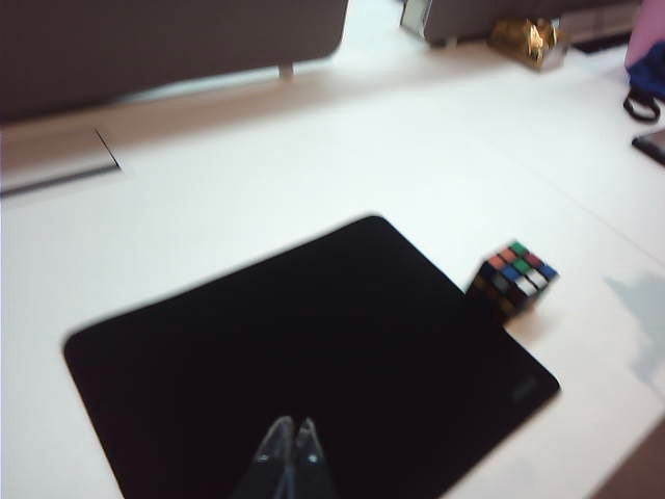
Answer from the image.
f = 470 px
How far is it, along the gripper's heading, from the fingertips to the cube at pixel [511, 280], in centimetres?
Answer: 32.8
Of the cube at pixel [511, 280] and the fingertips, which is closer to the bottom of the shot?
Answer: The fingertips.
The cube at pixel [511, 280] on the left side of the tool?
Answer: No.
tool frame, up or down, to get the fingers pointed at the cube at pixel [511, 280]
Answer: down
